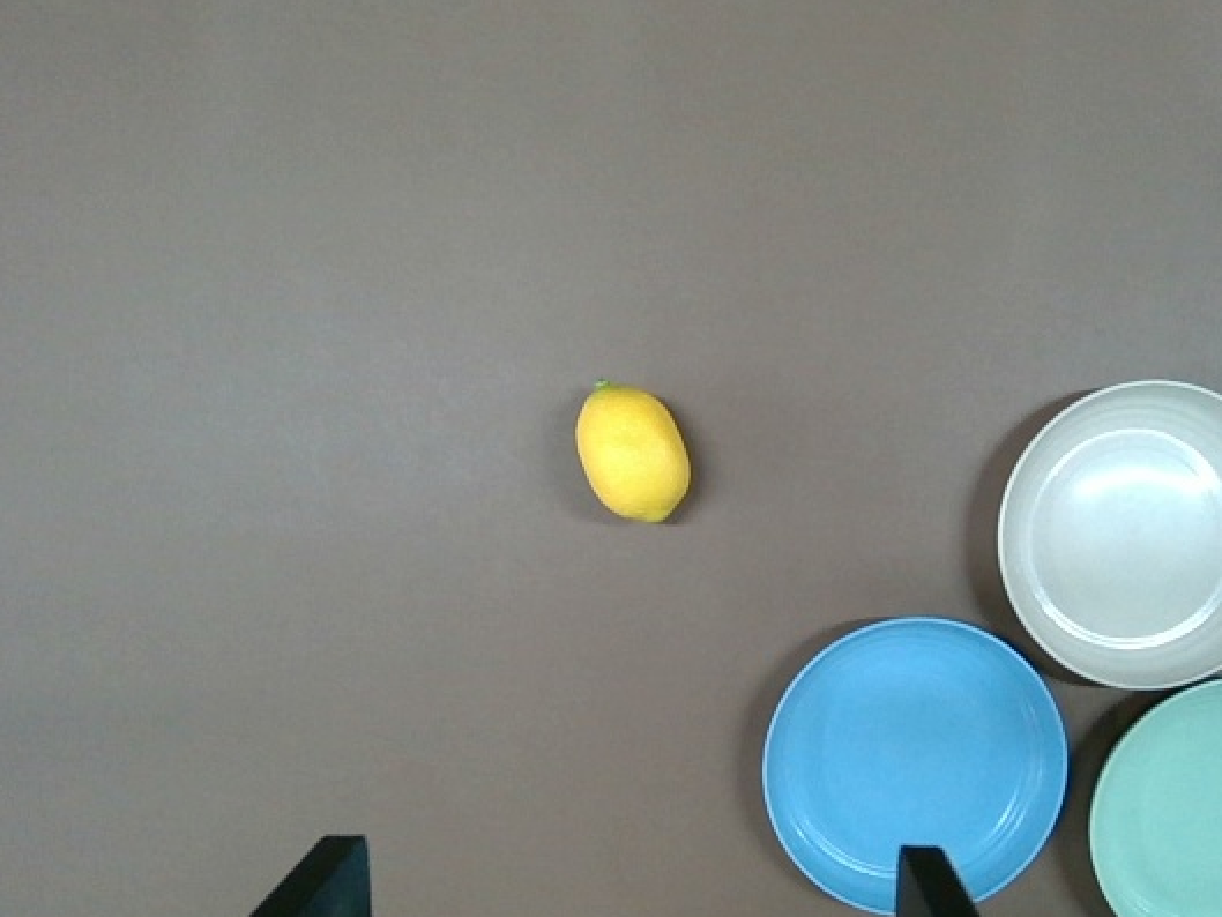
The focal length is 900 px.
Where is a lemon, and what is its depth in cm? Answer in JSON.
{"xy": [629, 446], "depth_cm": 52.4}
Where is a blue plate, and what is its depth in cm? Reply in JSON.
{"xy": [918, 735], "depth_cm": 59.3}
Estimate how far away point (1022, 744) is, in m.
0.588
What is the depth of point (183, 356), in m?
0.578
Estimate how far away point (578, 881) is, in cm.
60.5
